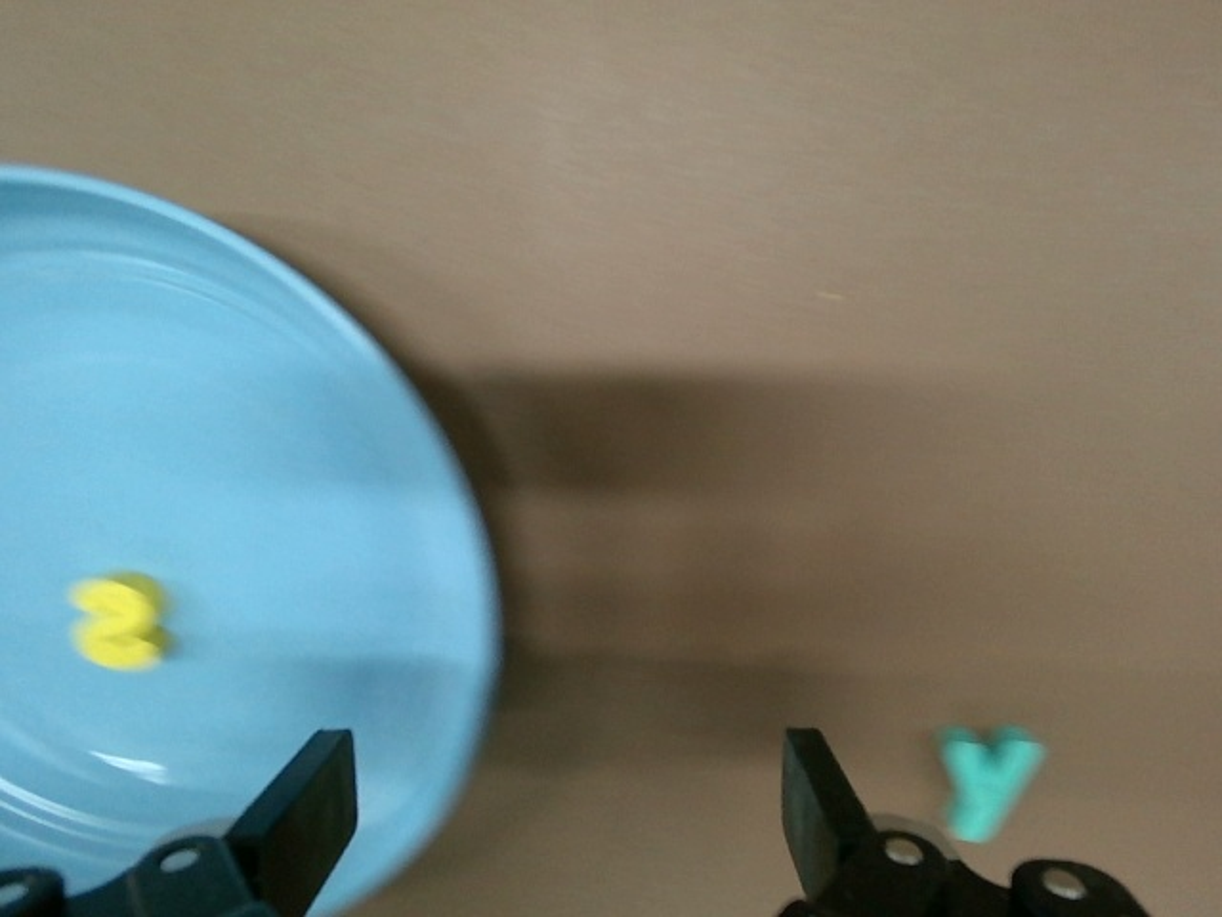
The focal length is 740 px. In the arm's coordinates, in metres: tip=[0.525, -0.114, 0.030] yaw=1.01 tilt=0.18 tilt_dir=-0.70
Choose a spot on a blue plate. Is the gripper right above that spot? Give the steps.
Blue plate: at (210, 438)
Where the gripper would land: (582, 659)
Gap right in the image ≈ -0.090 m
Gap up in the image ≈ 0.064 m
Image right, in the arm's axes = (cos(yaw), sin(yaw)) = (cos(1.01), sin(1.01)) = (0.532, 0.847)
Image up, in the arm's axes = (-sin(yaw), cos(yaw)) = (-0.847, 0.532)
Move = gap right * image right + gap up * image up = -0.090 * (0.532, 0.847) + 0.064 * (-0.847, 0.532) = (-0.102, -0.042) m
Goal = tip + move = (0.525, -0.114) + (-0.102, -0.042) = (0.423, -0.156) m
Distance to move = sqrt((-0.102)^2 + (-0.042)^2) = 0.110 m
Lined up (within 0.02 m)? 0.110 >= 0.02, so no
